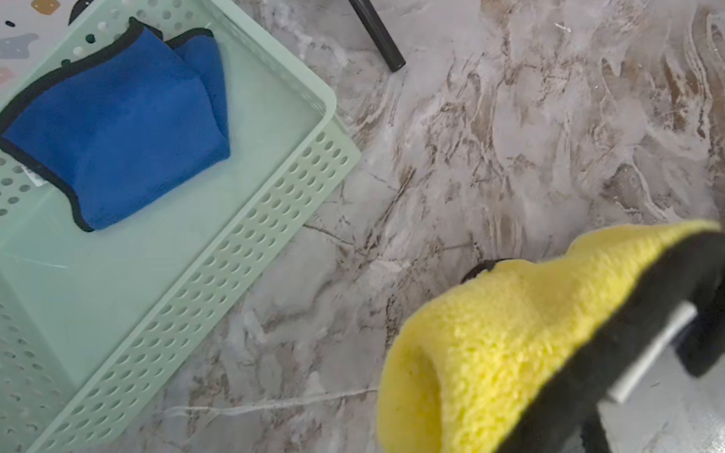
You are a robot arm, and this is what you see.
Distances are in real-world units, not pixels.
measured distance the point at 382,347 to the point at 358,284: 54mm
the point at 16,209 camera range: 533mm
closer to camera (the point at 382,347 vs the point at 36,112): The point at 382,347
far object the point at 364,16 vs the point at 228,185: The point at 228,185
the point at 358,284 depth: 398mm
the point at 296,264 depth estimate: 423mm
